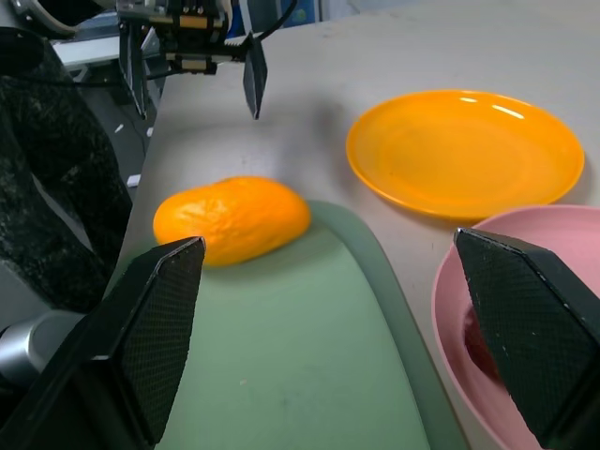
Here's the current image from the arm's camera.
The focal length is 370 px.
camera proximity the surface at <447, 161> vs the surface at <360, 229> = surface at <360, 229>
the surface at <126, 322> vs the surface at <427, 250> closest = surface at <126, 322>
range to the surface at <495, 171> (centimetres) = 32.1
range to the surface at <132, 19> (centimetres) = 25.3
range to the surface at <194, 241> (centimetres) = 9.3
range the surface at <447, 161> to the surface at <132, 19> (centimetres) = 28.0
